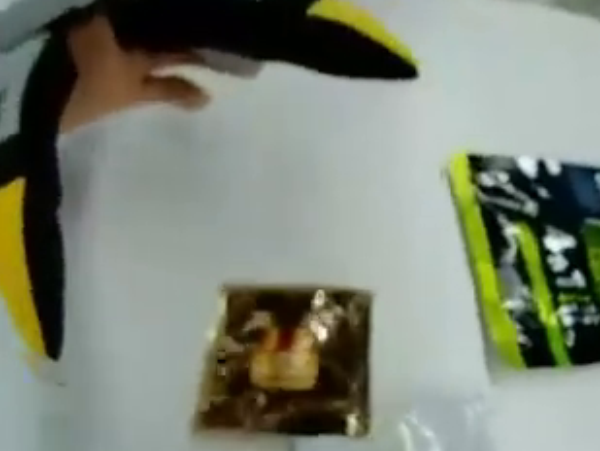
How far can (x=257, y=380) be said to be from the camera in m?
0.147

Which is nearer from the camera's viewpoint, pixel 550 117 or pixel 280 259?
pixel 280 259

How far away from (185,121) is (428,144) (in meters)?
0.148

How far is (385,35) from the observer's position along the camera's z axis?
0.158 metres

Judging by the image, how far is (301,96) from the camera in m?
0.254

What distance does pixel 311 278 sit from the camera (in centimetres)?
17.3

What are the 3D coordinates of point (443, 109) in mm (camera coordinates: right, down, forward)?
(83, -74, 238)

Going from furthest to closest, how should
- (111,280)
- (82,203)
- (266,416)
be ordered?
(82,203)
(111,280)
(266,416)

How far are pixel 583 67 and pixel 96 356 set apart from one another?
406 millimetres

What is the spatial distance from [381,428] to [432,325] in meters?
0.047

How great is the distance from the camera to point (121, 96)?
0.628 ft

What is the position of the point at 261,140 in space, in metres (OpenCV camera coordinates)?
(-0.023, -0.048, 0.230)

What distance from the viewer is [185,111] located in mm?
259

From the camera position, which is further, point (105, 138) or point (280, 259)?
point (105, 138)

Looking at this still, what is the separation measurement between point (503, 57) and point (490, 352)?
0.250 metres

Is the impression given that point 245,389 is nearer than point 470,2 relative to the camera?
Yes

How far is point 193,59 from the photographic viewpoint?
7.88 inches

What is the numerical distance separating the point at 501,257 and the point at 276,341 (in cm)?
10.5

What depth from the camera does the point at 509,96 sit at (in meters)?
0.249

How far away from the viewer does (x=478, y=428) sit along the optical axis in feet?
0.415

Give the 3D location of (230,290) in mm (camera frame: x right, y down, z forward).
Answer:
(-30, 26, 173)

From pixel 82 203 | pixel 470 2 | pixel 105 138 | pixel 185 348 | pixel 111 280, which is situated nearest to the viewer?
pixel 185 348

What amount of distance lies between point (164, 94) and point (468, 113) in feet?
0.578
